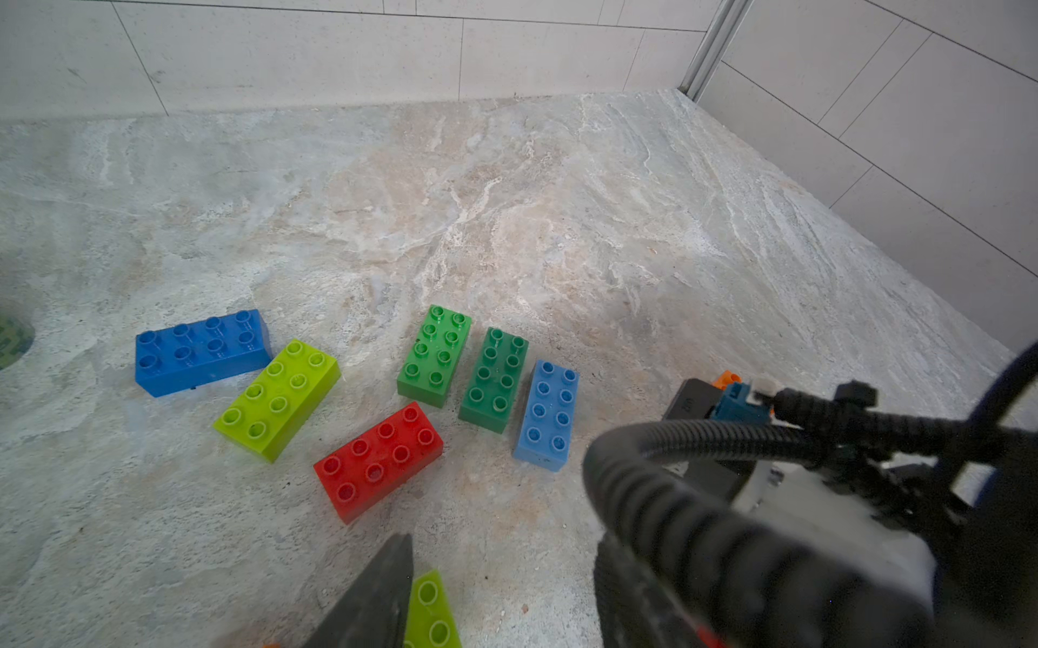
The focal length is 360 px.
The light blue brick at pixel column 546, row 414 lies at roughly 23cm from the camera.
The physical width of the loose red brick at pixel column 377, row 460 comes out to 3cm.
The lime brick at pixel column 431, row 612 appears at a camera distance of 16cm.
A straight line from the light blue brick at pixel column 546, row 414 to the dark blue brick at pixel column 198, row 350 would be 21cm long.
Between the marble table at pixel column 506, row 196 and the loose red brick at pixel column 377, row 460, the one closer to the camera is the loose red brick.
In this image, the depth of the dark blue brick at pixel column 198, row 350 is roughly 21cm.
